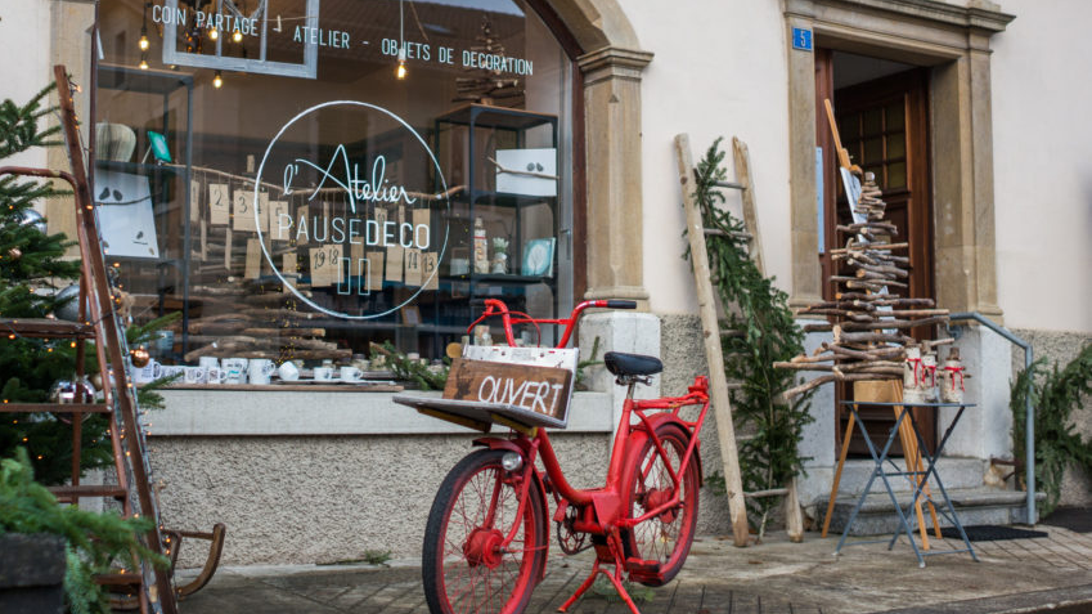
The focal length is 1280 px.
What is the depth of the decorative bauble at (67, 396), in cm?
413.5
